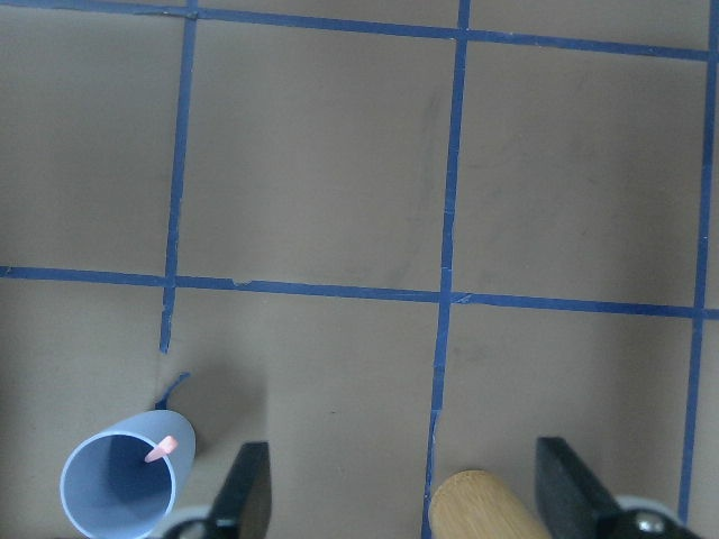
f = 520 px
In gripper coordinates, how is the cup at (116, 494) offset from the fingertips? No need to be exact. left by 0.20 m, down by 0.14 m and forward by 0.23 m
